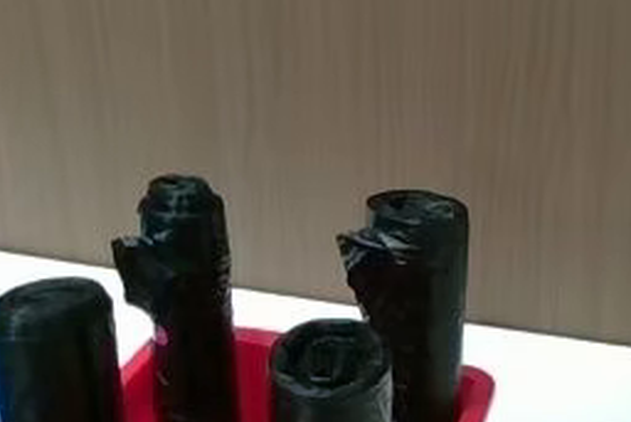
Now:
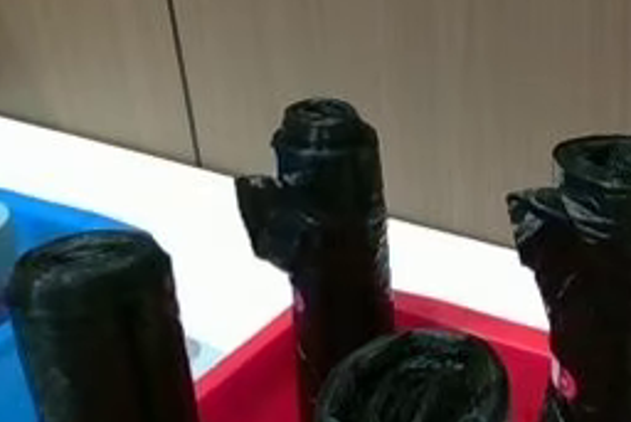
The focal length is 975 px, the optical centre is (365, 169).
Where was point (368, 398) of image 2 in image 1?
[299, 360]
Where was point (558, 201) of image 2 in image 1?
[375, 236]
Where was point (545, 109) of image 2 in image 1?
[314, 177]
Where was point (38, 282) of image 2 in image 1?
[14, 317]
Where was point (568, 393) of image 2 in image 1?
hidden
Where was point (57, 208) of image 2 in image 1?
out of view
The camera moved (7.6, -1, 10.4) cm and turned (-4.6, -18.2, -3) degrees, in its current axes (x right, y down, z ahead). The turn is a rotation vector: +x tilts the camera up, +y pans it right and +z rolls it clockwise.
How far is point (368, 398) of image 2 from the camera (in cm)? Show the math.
In image 1: (299, 360)
Lens distortion: small
With the camera's turn undone = (299, 360) rotated by (4.6, 18.2, 3) degrees = (605, 288)
Disparity in x = 605 - 368 = 237 px
Pixels from centre = 605 - 365 = 240 px
Depth = (focal length * move right - pixels from centre * move ahead) / disparity = (975 * 7.6 - 240 * 10.4) / 237 = (7410 - 2496) / 237 = 4914 / 237 = 20.7 cm
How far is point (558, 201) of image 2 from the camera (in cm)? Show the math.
In image 1: (375, 236)
Lens distortion: small
With the camera's turn undone = (375, 236) rotated by (4.6, 18.2, 3) degrees = (695, 167)
Disparity in x = 695 - 558 = 137 px
Pixels from centre = 695 - 365 = 330 px
Depth = (focal length * move right - pixels from centre * move ahead) / disparity = (975 * 7.6 - 330 * 10.4) / 137 = (7410 - 3432) / 137 = 3978 / 137 = 29.0 cm
